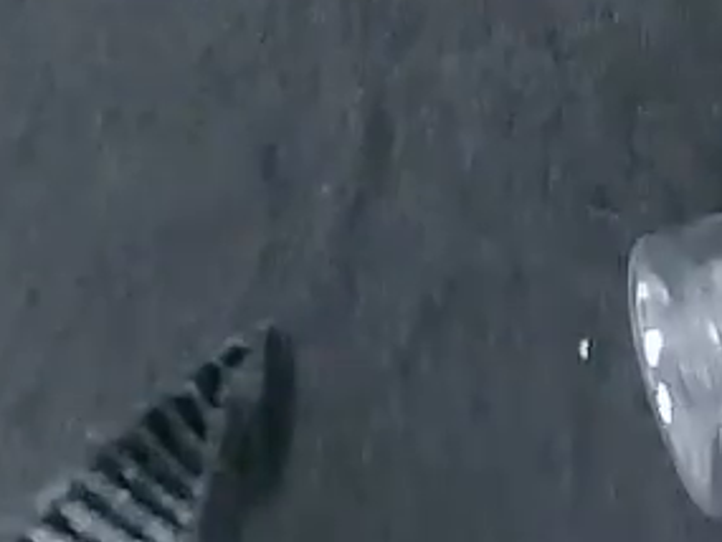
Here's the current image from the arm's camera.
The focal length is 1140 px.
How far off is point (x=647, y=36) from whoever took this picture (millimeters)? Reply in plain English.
The depth of point (x=647, y=36) is 183 millimeters.

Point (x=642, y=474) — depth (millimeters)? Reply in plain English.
The camera sees point (x=642, y=474) at a depth of 183 millimeters.

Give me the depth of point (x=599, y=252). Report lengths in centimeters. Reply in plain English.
In this image, the depth of point (x=599, y=252) is roughly 18.7 centimeters.

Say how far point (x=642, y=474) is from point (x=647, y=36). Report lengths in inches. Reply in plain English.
Between point (x=642, y=474) and point (x=647, y=36), the distance is 2.8 inches.

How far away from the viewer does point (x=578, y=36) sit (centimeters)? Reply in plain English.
From the viewpoint of this photo, point (x=578, y=36) is 18.8 centimeters away.

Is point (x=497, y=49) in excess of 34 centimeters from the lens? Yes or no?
no

